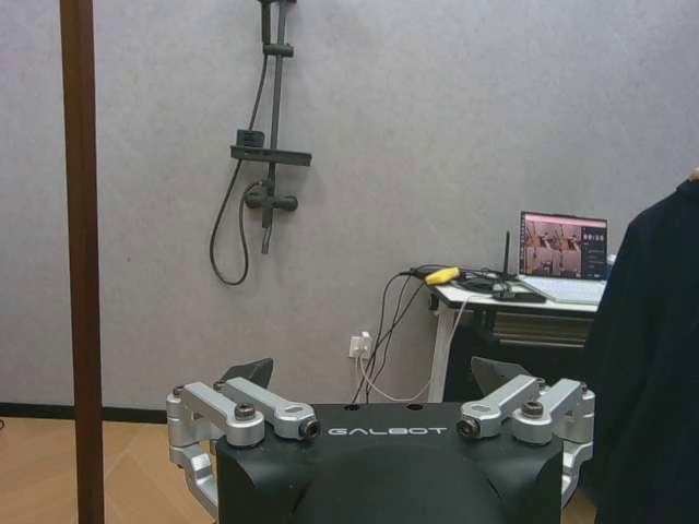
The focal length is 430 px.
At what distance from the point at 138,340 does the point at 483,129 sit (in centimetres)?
154.0

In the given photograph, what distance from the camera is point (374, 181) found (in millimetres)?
1608

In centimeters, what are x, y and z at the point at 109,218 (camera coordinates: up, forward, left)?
(18.3, 157.4, 89.0)

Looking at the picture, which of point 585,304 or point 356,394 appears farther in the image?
point 356,394

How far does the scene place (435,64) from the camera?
1545mm

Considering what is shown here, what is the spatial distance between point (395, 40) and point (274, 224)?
0.789 meters

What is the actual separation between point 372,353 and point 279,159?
2.694 feet

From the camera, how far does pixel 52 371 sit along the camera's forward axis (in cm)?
166.5

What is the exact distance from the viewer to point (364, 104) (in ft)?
5.103

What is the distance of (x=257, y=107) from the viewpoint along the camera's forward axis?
1.530 m

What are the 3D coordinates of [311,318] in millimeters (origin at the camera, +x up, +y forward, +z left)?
(-195, 1690, 156)

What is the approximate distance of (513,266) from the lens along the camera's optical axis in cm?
167.7

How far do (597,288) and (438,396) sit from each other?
25.46 inches

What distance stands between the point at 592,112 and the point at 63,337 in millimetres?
2186

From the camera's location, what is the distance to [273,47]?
4.694 ft

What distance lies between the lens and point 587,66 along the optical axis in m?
1.575

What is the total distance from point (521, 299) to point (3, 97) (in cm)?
184.4

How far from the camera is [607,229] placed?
1.699 meters

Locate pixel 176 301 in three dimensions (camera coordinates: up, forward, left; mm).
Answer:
(-128, 1644, 671)
